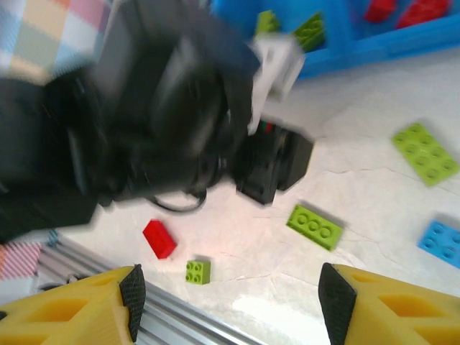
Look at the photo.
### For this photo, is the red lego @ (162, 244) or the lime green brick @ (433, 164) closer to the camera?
The lime green brick

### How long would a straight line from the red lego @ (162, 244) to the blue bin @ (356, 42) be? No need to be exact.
395 millimetres

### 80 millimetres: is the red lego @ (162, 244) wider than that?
No

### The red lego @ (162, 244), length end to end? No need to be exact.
65 millimetres

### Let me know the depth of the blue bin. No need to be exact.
307 millimetres

